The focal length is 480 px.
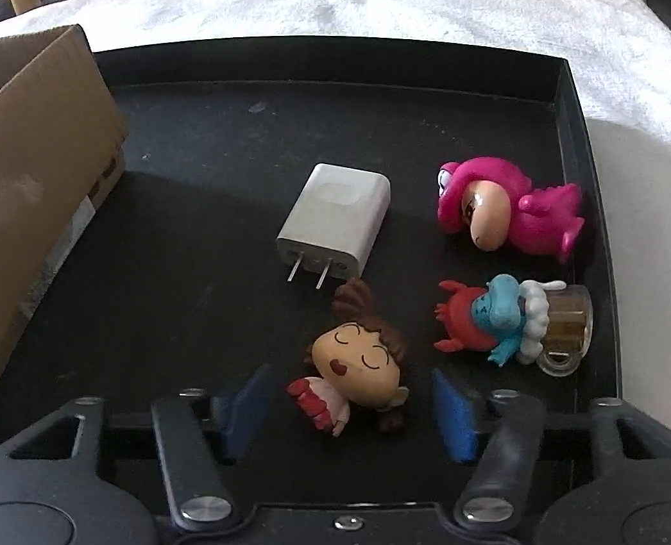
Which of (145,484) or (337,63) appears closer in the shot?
(145,484)

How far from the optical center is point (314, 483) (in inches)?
5.34

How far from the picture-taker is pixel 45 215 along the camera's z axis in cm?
17.8

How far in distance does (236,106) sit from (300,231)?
0.13 metres

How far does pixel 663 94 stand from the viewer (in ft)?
0.82

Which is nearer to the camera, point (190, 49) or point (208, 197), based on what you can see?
point (208, 197)

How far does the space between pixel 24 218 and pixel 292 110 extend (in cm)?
15.6

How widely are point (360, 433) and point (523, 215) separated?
9.6 cm

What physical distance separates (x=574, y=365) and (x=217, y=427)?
0.388 feet

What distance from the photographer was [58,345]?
17.6 cm

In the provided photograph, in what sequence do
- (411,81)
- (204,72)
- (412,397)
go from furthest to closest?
(204,72)
(411,81)
(412,397)

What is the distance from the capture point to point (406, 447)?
0.14m

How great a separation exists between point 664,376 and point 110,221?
25.2 cm

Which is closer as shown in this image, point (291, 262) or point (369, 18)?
point (291, 262)

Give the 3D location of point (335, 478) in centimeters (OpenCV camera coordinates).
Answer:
(0.0, 6.3, 13.7)

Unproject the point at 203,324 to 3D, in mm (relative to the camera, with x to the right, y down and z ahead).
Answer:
(-50, 20, 176)

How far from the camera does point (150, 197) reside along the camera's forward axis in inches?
8.90

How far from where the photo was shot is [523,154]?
219mm

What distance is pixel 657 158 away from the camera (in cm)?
21.0

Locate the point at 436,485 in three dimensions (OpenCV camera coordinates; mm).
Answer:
(30, 64, 131)

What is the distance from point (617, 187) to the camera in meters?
0.20

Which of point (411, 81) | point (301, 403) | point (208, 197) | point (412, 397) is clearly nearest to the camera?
point (301, 403)

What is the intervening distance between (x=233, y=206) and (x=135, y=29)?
0.36m
